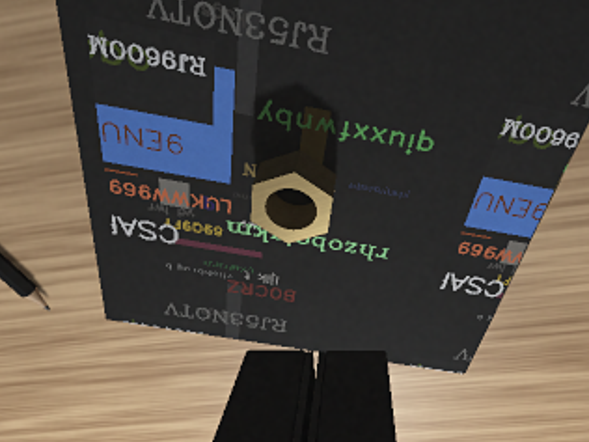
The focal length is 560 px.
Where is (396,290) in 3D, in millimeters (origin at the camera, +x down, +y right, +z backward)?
(27, 42, -220)

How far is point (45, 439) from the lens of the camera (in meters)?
0.399

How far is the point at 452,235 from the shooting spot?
19.9 centimetres

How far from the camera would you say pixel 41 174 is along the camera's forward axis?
0.257 meters

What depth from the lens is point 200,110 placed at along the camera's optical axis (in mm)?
184

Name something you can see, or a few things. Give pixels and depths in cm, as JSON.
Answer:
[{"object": "nut", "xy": [286, 213], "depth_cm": 19.7}, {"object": "book", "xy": [349, 30], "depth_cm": 16.0}]

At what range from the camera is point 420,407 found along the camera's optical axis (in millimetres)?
326

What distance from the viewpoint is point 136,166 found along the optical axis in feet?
0.662

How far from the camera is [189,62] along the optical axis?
17.5cm

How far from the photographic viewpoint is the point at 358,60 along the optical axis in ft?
0.541

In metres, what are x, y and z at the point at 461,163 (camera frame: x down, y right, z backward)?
(-0.019, 0.056, -0.180)
